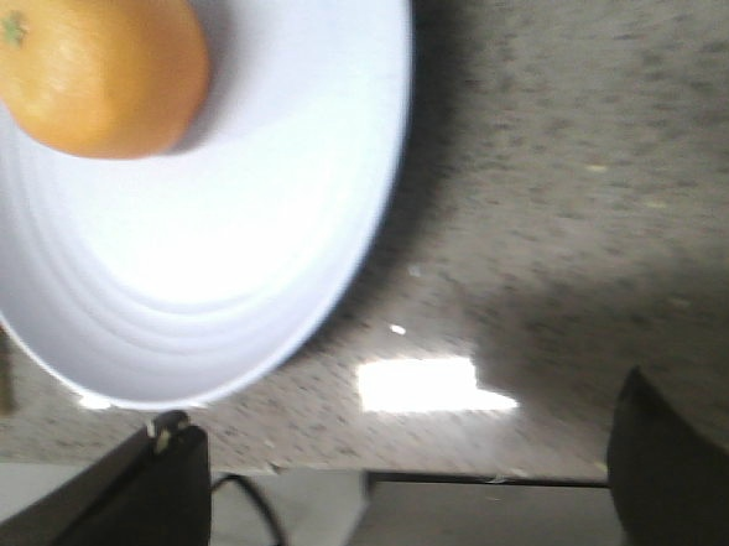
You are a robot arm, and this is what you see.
If the robot picked up the orange located at [105, 77] and carried it over to the plate located at [166, 277], would it move up or down in the image?
Answer:
Down.
From the orange located at [105, 77], is the gripper toward the left or right edge of the image?
Answer:
Right.
Which side should the gripper move toward to decrease its distance from the plate located at [166, 277]?
Answer:
Left.
